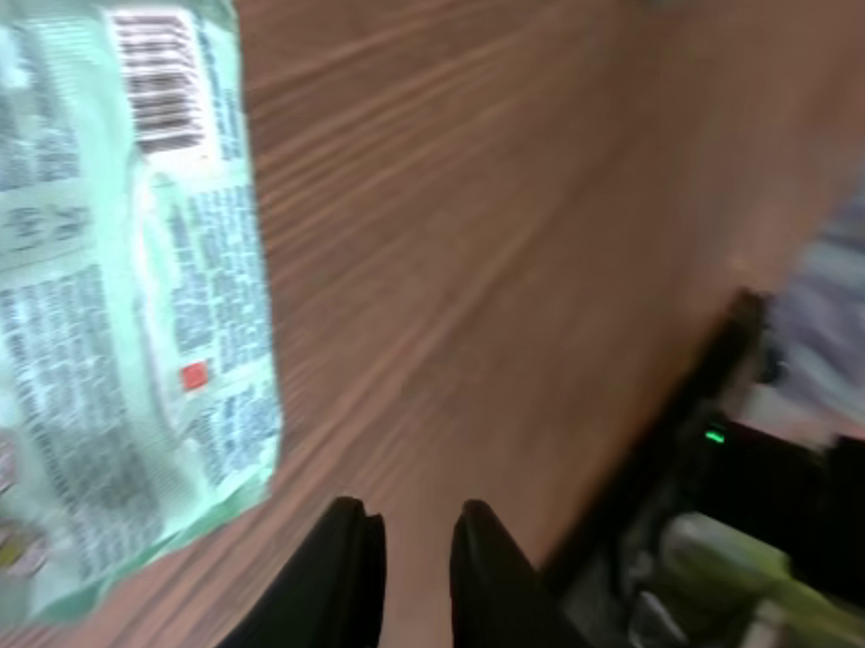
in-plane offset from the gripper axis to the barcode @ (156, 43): 43 mm left / 62 mm up.
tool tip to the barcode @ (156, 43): 92 mm.
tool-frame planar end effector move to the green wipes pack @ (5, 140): 60 mm left / 50 mm up.
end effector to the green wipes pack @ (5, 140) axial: 29 mm.
